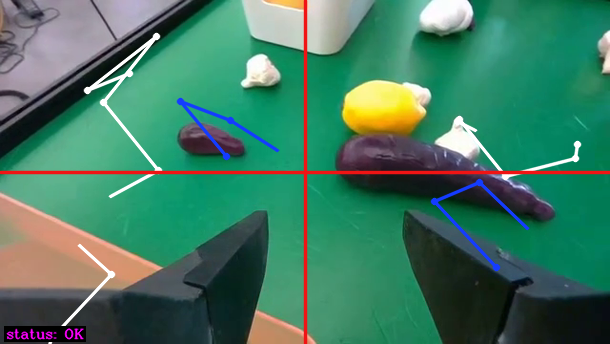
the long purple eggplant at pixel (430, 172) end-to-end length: 15.0 cm.
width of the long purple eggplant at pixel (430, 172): 3.8 cm.
